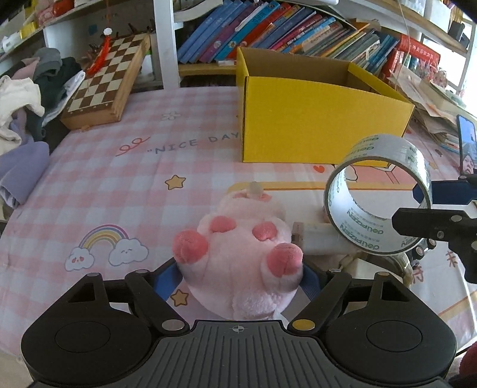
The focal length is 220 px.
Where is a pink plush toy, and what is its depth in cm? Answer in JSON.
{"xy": [238, 254], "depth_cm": 12.3}
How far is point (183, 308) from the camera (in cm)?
17.0
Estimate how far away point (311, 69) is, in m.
0.37
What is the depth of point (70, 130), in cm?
36.5
